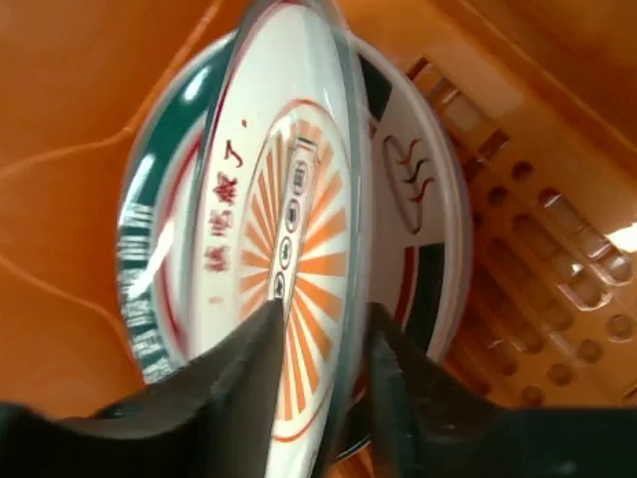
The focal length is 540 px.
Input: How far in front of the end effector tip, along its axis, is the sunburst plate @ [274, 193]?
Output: 2.5 in
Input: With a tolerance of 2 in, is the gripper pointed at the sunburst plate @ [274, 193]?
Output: Yes
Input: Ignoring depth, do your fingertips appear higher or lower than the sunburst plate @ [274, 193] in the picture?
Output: Lower
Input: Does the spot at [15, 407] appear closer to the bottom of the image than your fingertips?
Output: Yes
